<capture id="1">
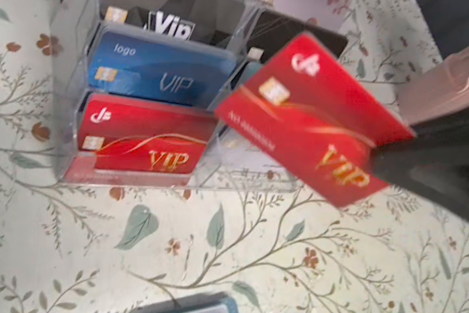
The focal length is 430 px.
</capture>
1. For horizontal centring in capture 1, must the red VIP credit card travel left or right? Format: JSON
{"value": "left"}
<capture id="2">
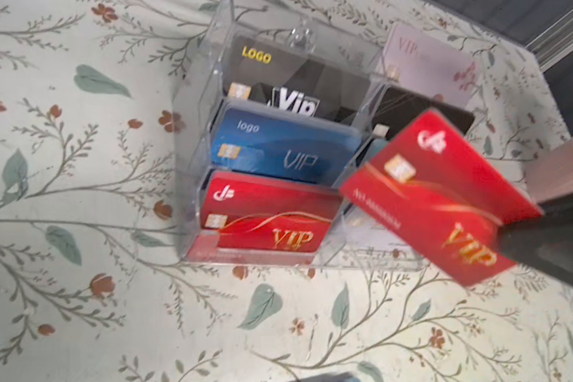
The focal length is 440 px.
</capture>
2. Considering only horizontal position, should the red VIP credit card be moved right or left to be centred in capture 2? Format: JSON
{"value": "left"}
